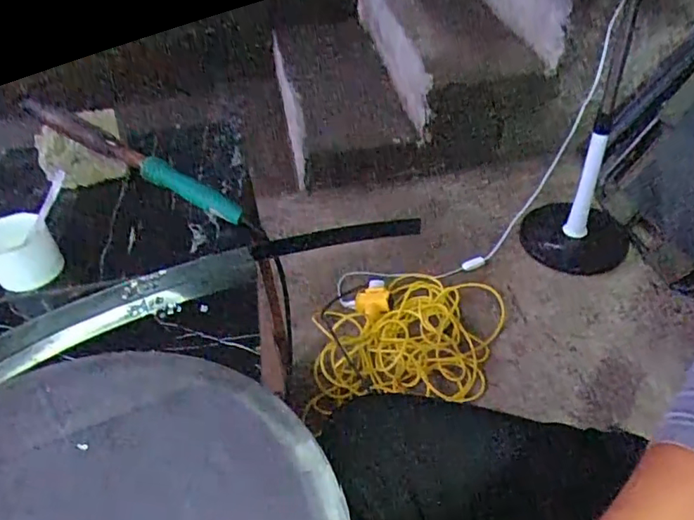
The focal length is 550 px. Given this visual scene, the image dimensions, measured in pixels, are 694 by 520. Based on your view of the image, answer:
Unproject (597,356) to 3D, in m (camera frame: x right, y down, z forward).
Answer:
(0.556, 0.215, 1.199)

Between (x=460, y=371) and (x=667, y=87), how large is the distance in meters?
1.063

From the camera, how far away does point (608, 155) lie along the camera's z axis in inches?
60.85

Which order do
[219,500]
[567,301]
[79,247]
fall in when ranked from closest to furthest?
[219,500]
[79,247]
[567,301]

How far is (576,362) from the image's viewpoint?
1.190 meters

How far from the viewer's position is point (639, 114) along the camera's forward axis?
156.3 centimetres

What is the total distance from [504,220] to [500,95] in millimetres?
425

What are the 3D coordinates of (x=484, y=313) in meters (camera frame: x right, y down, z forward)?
(0.320, 0.124, 1.268)

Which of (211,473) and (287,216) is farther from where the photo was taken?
(287,216)

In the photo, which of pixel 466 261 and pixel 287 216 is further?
pixel 287 216

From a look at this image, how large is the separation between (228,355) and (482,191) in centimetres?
133.2

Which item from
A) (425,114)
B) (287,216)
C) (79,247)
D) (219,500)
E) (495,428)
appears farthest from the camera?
(425,114)

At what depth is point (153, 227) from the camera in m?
0.643

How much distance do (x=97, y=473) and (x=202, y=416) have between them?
0.085 metres

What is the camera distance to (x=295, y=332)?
48.77 inches

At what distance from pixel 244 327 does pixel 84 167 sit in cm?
32.9

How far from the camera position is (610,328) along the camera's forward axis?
1.250m

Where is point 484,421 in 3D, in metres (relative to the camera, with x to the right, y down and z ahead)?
(0.130, 0.152, 0.514)

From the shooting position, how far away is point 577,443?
1.591ft

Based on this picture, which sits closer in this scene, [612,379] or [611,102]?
[612,379]

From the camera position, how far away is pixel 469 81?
1562 millimetres

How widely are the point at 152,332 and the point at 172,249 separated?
152 mm

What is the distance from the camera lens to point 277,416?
0.447 metres
